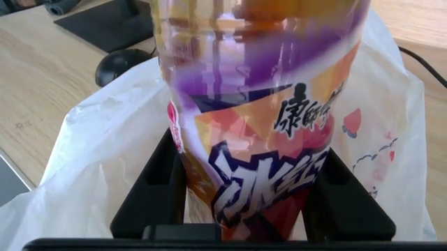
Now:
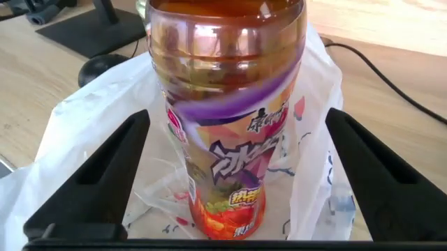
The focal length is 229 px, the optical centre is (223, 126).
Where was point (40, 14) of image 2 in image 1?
[59, 4]
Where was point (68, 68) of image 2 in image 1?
[85, 64]
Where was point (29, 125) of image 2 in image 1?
[42, 126]
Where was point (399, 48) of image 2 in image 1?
out of view
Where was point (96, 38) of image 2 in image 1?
[115, 31]
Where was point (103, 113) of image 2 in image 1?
[123, 124]
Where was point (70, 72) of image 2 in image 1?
[88, 68]
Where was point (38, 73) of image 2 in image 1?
[53, 67]
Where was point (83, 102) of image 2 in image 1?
[101, 108]
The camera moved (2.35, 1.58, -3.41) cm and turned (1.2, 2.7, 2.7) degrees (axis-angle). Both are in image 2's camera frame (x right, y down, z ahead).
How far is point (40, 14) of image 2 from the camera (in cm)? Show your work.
In image 1: (59, 4)
Lens distortion: small
Without the rotation = (59, 4) rotated by (-1.2, -2.7, -2.7) degrees = (38, 14)
Disparity in x = 38 - 40 = -2 px, too small to triangulate
Depth by eye ≈ 52.0 cm
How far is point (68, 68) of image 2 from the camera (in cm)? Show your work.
In image 1: (85, 64)
Lens distortion: small
Without the rotation = (85, 64) rotated by (-1.2, -2.7, -2.7) degrees = (68, 74)
Disparity in y = 74 - 68 = 6 px, too small to triangulate
Depth by eye ≈ 36.0 cm
